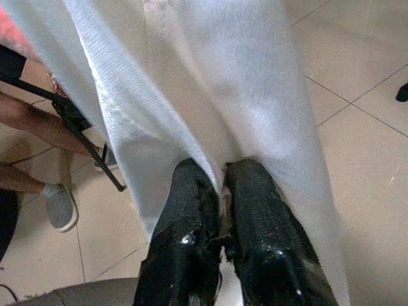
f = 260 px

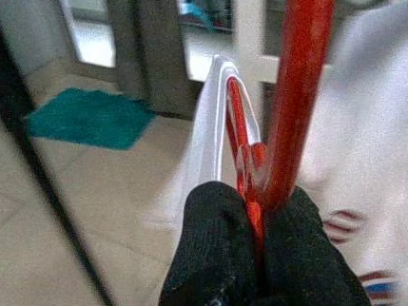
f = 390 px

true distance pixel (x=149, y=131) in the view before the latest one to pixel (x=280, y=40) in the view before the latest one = 1.8 in
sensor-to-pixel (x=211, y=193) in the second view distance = 3.1 in
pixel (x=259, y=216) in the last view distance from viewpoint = 3.0 in
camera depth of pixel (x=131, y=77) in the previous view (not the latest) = 2.8 in
